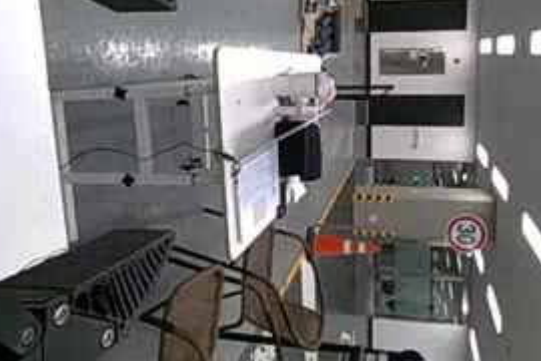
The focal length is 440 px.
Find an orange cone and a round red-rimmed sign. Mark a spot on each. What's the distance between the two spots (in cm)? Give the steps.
Orange cone: pixel (333, 247), depth ≈ 488.4 cm
Round red-rimmed sign: pixel (467, 233), depth ≈ 506.8 cm
Offset across the image ≈ 157.7 cm
Depth offset = 506.8 − 488.4 = 18.4 cm
Distance = √(offset across the image² + depth offset²) = √(157.7² + 18.4²) = 158.8 cm
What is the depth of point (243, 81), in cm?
131.0
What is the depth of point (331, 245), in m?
4.885
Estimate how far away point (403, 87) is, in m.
9.506
